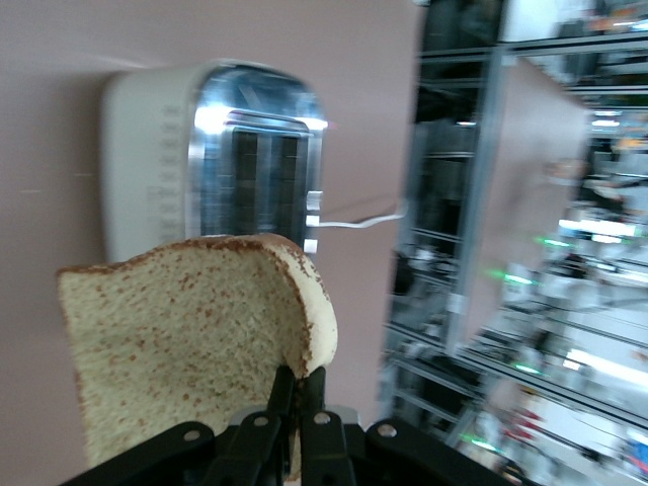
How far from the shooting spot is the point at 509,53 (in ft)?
4.216

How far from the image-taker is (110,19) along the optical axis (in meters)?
0.383

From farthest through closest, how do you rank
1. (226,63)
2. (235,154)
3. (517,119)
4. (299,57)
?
(517,119)
(299,57)
(235,154)
(226,63)

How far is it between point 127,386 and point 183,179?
182 millimetres

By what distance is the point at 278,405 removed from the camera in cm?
12.8

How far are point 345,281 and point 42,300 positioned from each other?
1.784 ft

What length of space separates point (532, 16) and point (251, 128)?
4.899 feet

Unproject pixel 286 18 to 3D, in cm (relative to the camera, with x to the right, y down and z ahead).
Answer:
(-5.7, -32.1, 55.3)

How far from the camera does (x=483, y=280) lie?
5.401 feet

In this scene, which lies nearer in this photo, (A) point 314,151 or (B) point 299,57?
(A) point 314,151

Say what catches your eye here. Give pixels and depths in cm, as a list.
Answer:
- bread (182, 344): 16.2 cm
- toaster (213, 162): 31.1 cm

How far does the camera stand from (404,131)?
87.5 cm

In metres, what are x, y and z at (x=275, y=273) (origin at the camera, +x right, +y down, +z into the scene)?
(-0.019, 0.011, 0.149)

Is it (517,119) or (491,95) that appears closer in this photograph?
(491,95)

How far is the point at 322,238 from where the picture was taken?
0.731 metres

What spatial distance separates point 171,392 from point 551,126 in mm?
2255

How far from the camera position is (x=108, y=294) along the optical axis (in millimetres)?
169

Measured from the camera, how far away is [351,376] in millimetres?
937
